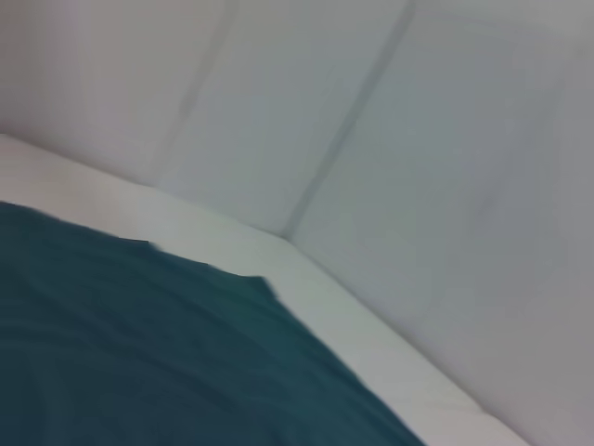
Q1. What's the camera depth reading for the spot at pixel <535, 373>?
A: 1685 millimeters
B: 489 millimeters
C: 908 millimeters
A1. C: 908 millimeters

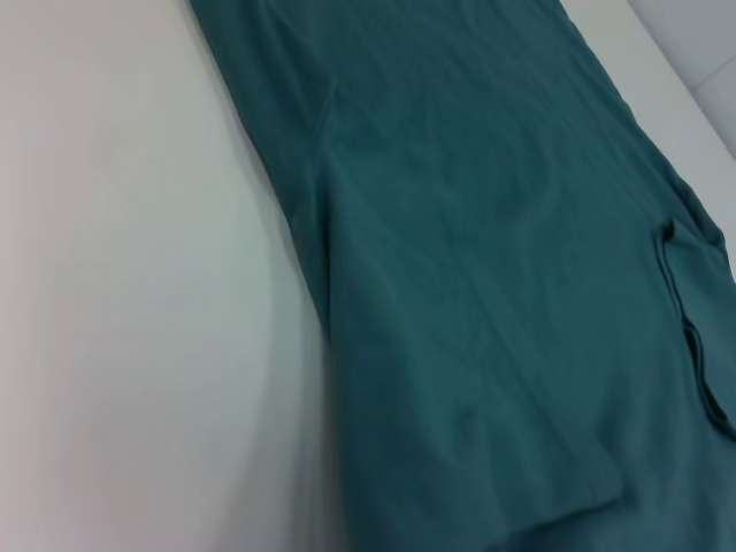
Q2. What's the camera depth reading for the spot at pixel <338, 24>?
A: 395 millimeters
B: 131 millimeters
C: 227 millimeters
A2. A: 395 millimeters

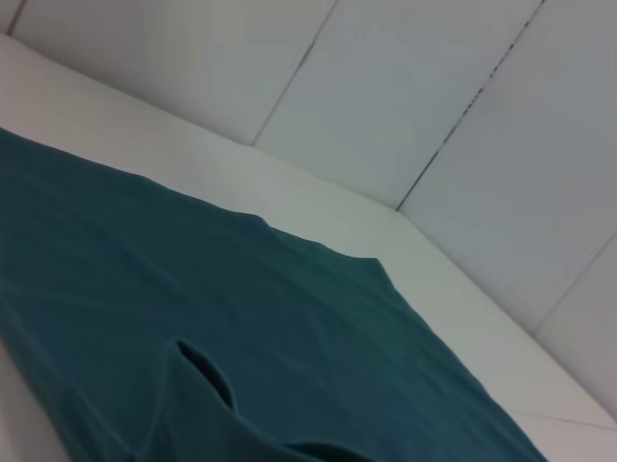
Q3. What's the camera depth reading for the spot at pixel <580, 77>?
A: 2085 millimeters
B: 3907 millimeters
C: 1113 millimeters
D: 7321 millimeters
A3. C: 1113 millimeters

